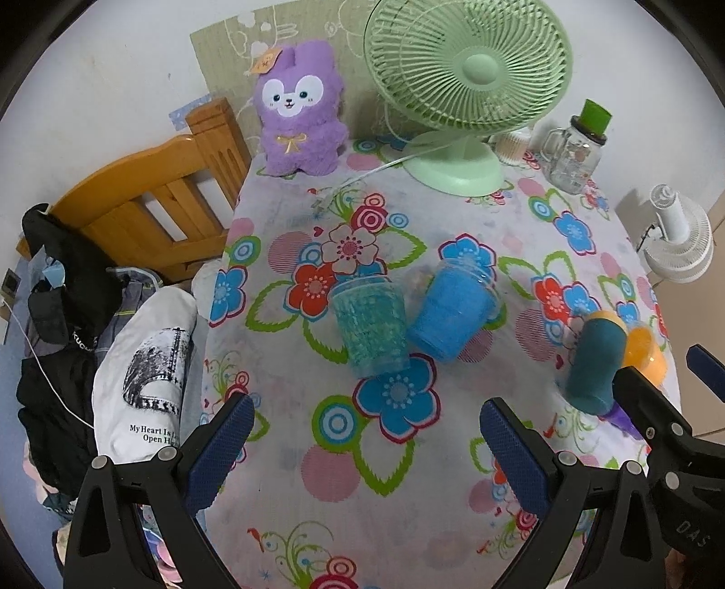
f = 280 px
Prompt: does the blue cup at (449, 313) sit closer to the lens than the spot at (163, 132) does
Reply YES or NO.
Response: YES

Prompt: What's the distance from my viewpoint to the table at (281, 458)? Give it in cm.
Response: It's 24.3 cm away.

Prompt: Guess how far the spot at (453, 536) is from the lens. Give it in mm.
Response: The spot at (453, 536) sits about 202 mm away.

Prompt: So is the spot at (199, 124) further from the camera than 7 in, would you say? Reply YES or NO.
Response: YES

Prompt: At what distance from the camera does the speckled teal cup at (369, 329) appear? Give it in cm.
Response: Close to 23.2 cm.

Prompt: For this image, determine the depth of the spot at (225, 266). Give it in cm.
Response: About 33.7 cm.

